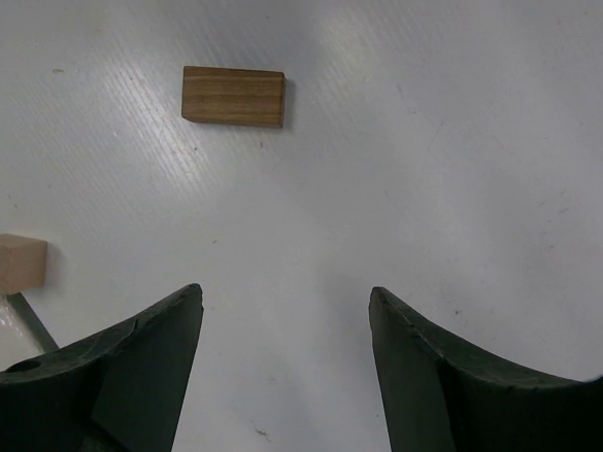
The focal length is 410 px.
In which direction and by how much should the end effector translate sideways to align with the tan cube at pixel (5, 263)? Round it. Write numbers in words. Left by seventeen centimetres.
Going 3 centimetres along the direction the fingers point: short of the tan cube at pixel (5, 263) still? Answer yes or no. Yes.
